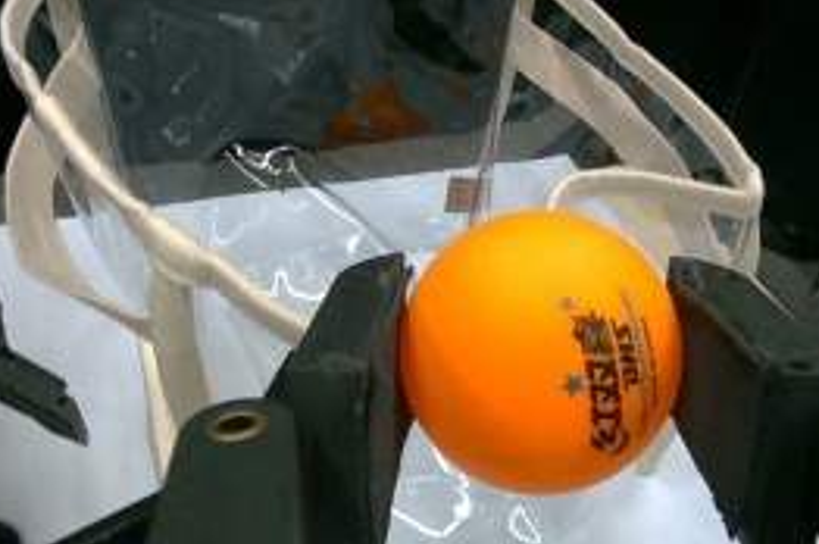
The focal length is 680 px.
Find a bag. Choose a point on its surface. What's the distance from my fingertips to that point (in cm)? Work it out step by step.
Where the fingertips would meet: pixel (533, 310), depth: about 11.2 cm
Bag: pixel (326, 76), depth: about 39.3 cm
Ahead = object depth - fingertip depth = 39.3 - 11.2 = 28.1 cm
Right of the fingertips: about -9.8 cm
Down from the fingertips: about -11.9 cm
Distance = sqrt(ahead^2 + right^2 + down^2) = sqrt(28.1^2 + (-9.8)^2 + (-11.9)^2) = 32.1 cm
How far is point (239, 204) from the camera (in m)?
0.449
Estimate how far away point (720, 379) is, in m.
0.080
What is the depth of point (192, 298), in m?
0.155
